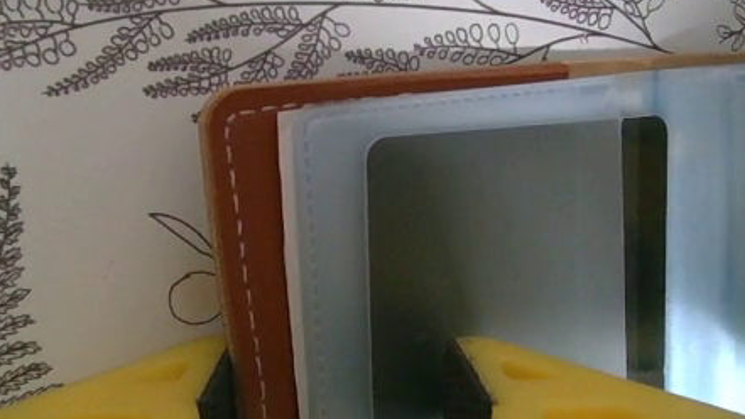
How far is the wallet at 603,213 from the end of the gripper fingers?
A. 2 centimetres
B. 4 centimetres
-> B
